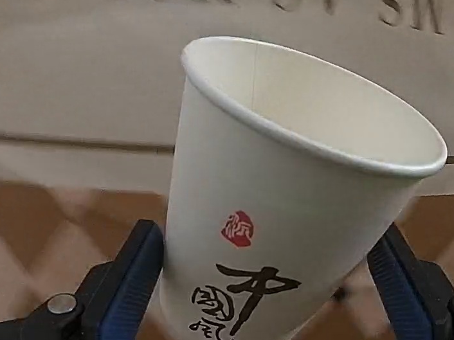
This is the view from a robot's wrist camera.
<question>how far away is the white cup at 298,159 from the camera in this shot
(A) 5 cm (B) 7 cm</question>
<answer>B</answer>
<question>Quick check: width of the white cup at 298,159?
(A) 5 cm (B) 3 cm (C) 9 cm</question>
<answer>A</answer>
